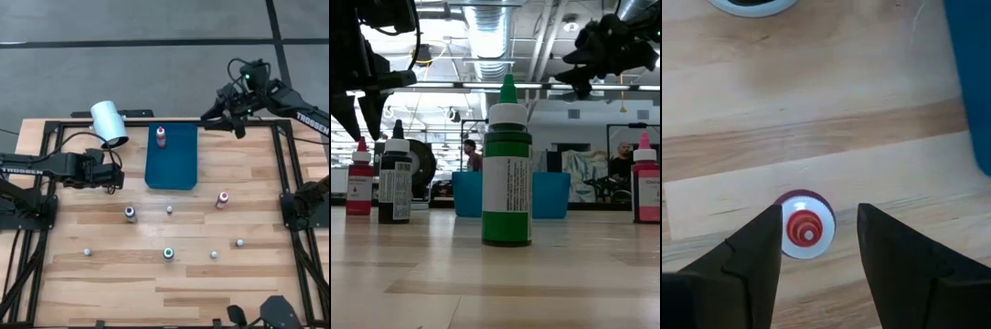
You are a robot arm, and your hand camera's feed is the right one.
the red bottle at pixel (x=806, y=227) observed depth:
5 inches
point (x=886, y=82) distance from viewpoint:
10 inches
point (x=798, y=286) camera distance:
9 inches
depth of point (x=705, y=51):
9 inches
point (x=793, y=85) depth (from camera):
9 inches
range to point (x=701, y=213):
8 inches
